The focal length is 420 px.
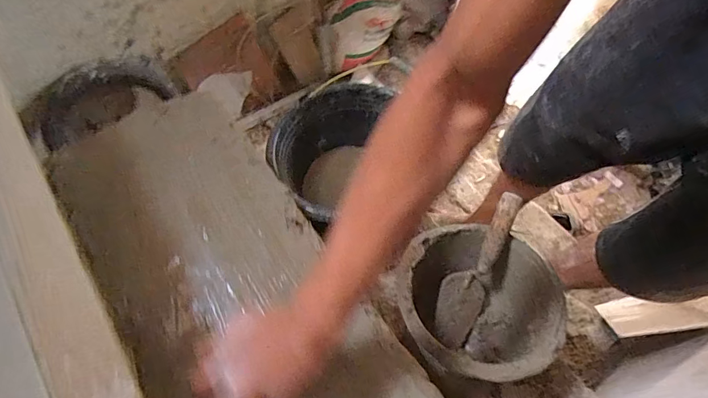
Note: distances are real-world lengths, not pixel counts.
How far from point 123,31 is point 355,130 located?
3.574ft

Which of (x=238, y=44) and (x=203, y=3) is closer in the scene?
(x=203, y=3)

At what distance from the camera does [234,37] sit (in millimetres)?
1759

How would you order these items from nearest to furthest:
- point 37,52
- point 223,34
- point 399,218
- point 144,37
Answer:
point 399,218, point 37,52, point 144,37, point 223,34

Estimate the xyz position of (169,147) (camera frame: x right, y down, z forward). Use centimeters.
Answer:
(-28.1, -7.8, 64.6)

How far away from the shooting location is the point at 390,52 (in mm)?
2174

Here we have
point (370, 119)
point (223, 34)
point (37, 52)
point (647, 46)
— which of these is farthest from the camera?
point (223, 34)

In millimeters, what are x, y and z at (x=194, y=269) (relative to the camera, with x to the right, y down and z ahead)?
(-218, 96, 582)

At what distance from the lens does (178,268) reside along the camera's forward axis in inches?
23.10

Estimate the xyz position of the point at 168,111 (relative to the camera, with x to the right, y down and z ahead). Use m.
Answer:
(-0.312, -0.148, 0.713)

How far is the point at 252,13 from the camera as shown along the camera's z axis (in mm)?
1736

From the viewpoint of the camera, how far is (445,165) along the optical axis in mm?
364

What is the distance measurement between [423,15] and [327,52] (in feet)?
1.989

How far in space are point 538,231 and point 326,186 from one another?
2.864 ft

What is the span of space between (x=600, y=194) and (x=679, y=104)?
144.6 centimetres

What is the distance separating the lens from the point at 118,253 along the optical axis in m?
0.578

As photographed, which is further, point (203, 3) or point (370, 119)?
point (203, 3)

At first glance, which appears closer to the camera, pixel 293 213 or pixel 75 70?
pixel 293 213

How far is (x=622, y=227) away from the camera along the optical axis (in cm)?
70.7

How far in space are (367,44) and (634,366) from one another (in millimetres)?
1573

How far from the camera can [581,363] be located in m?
1.002

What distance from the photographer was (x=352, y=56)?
6.419ft

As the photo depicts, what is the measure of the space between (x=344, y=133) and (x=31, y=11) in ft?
3.615
